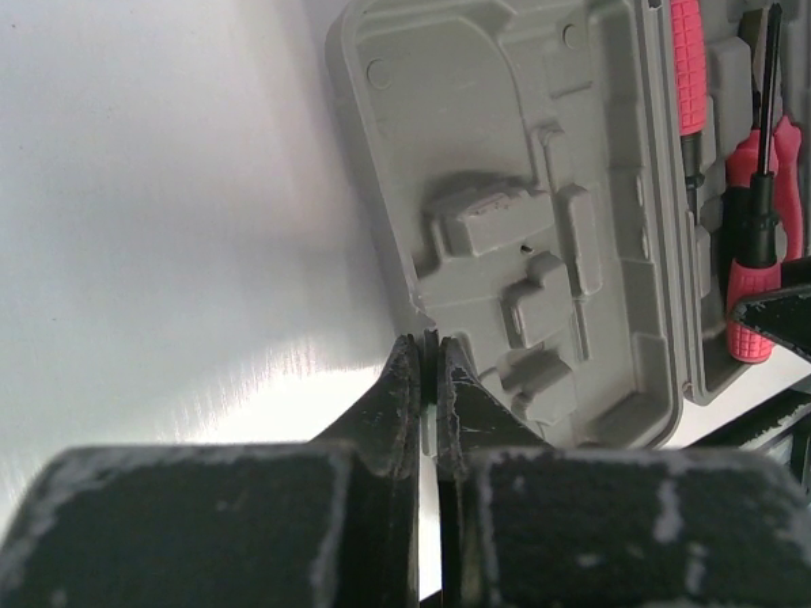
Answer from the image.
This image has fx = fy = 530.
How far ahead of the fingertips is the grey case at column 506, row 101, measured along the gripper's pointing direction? Approx. 8.3 centimetres
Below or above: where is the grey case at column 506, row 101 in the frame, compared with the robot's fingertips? Above
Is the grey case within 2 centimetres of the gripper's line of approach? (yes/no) No
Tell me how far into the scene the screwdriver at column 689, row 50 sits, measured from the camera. Approx. 20.3 centimetres
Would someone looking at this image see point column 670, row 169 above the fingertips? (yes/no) Yes
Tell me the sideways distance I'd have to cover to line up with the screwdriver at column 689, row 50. 10.0 centimetres right
